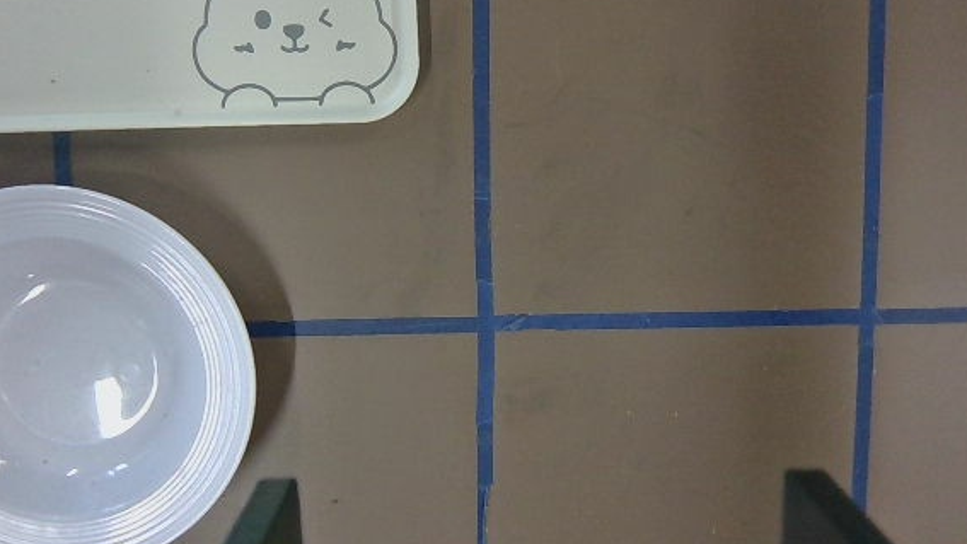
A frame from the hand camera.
Compute the distance along the gripper's forward axis from the finger tips to the white round plate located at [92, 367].
a: 97.2 cm
b: 54.1 cm
c: 174.9 cm
d: 30.1 cm
Answer:
d
Looking at the gripper, is the white round plate off to its left or its right?
a: left
b: right
Answer:
a
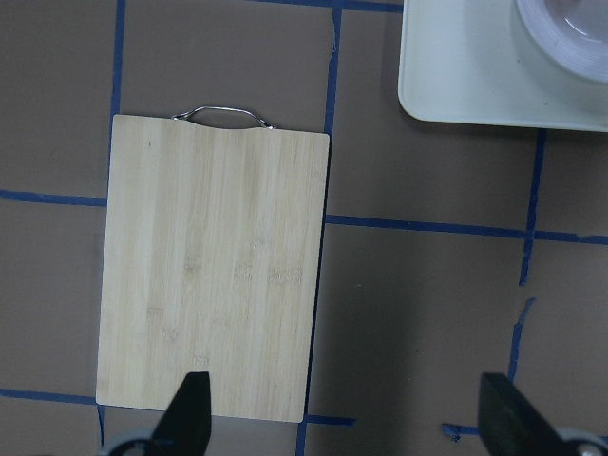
Compute the distance along the gripper's forward axis from the finger tips to the bamboo cutting board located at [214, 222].
a: 142.5 cm
b: 69.9 cm
c: 34.3 cm
Answer:
c
Looking at the gripper, is the bamboo cutting board off to its left or its right?
a: right
b: left
Answer:
b
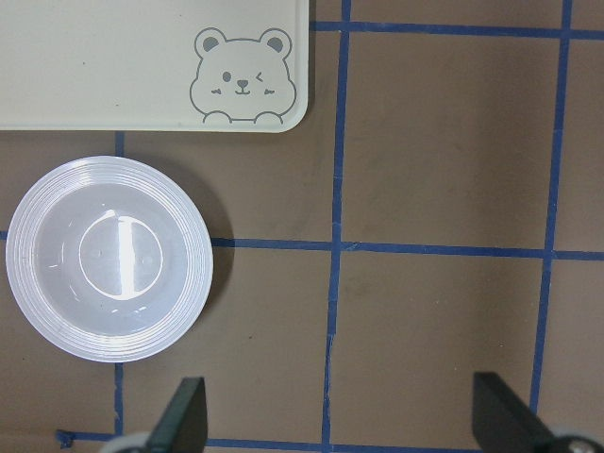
Compute the distance along the gripper's forward axis from the finger tips to the white round plate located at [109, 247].
a: 33.2 cm
b: 61.5 cm
c: 113.8 cm
Answer:
a
Looking at the gripper, is the white round plate off to its left or its right?
a: left
b: right
Answer:
a
